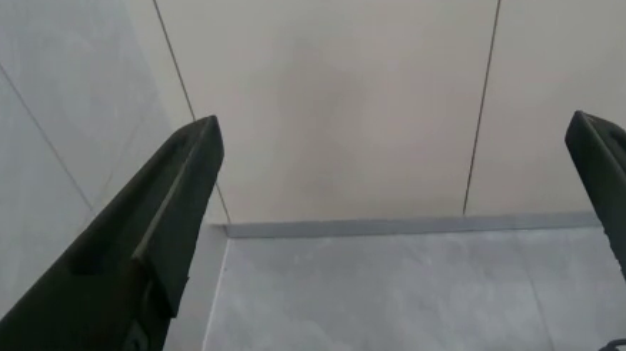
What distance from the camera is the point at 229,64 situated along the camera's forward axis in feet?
1.83

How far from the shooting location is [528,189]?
0.69 metres

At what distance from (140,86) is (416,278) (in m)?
0.52

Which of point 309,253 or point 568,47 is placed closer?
point 568,47

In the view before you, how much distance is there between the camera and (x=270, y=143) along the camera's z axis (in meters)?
0.64

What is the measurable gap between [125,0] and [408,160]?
1.306 ft

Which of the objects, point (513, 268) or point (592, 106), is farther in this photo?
point (513, 268)

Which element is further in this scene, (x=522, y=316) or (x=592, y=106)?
(x=522, y=316)

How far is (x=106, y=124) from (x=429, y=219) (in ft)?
1.73

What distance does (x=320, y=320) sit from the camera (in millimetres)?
780

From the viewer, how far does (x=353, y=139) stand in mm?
627

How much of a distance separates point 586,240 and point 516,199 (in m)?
0.22

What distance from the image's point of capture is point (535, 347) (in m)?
0.71

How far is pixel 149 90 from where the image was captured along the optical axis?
0.58m

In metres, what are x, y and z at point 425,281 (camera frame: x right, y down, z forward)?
(0.192, 0.181, 0.789)

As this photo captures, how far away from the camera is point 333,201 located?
715mm

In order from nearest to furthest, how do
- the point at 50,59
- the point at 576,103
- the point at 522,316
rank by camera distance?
the point at 50,59 < the point at 576,103 < the point at 522,316

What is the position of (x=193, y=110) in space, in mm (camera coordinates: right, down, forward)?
(-149, -83, 608)

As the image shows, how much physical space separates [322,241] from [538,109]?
1.452 feet

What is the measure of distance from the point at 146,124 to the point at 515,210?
552 millimetres

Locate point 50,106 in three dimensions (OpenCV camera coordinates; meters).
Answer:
(-0.227, -0.061, 0.430)

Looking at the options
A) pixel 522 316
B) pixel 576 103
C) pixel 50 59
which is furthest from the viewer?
pixel 522 316

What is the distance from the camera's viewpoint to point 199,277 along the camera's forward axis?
768mm
